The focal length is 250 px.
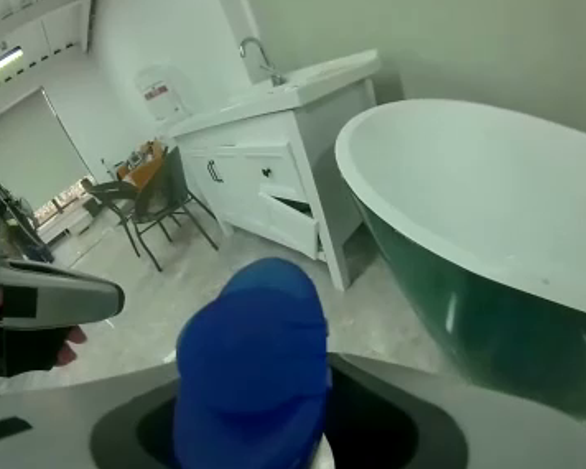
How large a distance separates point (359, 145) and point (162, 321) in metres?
1.28

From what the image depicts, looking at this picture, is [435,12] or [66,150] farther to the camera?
[66,150]

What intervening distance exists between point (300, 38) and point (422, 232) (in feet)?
4.16

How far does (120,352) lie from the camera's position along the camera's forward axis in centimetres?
109.8

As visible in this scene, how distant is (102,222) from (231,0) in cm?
337.7

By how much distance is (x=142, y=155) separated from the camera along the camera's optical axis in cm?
276.9

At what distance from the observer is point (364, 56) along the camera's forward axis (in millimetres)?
800

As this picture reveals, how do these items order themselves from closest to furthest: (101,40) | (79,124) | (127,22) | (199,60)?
(199,60) < (127,22) < (101,40) < (79,124)

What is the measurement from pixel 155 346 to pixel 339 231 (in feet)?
3.40

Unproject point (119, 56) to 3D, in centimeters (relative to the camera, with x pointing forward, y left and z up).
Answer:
(216.2, 203.1, 208.2)

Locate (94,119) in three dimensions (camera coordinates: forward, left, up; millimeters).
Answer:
(3131, 3192, 1846)

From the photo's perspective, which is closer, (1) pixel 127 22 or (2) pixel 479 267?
(2) pixel 479 267

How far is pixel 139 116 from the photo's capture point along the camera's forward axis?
280.9 cm

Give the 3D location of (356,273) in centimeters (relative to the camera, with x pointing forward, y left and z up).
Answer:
(108.8, -28.2, -17.7)

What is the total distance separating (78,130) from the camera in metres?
3.03

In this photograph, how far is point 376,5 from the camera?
0.76m

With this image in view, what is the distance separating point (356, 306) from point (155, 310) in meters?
1.11

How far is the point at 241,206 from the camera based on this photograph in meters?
1.19

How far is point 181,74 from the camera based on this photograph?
1.65 m

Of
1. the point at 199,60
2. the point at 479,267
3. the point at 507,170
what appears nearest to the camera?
the point at 479,267

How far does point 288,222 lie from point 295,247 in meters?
0.15

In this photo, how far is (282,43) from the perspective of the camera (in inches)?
45.43

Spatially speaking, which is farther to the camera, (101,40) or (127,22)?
(101,40)
